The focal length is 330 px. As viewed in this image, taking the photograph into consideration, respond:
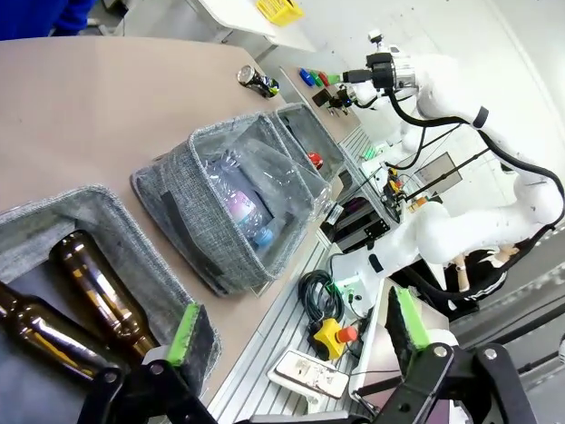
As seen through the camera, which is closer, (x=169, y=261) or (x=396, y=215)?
(x=169, y=261)

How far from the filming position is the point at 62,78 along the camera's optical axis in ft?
1.300

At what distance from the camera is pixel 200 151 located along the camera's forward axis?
0.472 metres

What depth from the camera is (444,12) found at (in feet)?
8.412

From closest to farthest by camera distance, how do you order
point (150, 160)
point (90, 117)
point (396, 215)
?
point (90, 117) → point (150, 160) → point (396, 215)

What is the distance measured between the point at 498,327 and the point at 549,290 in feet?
2.017

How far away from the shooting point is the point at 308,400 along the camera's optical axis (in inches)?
23.27

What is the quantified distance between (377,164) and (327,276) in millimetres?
1321

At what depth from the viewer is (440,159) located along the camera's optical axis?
2.768 metres

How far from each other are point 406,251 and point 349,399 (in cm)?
42.8

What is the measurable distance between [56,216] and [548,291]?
11.310 ft

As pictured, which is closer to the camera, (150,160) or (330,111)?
(150,160)

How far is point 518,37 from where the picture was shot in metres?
2.332

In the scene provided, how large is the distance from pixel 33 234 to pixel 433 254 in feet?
2.745

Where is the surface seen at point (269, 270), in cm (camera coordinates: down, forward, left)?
(8.1, 45.2, 1.8)

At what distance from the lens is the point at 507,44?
95.49 inches

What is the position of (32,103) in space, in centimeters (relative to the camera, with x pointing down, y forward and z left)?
(-14.8, 33.8, 34.0)

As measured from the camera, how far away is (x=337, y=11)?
9.717 feet

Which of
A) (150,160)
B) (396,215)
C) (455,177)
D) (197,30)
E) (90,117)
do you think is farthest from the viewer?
(455,177)

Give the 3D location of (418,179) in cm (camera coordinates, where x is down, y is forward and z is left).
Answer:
(-31.4, 295.5, -129.8)

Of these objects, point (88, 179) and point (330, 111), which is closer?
point (88, 179)

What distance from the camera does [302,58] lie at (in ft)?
10.952

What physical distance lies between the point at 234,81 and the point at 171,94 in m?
0.287
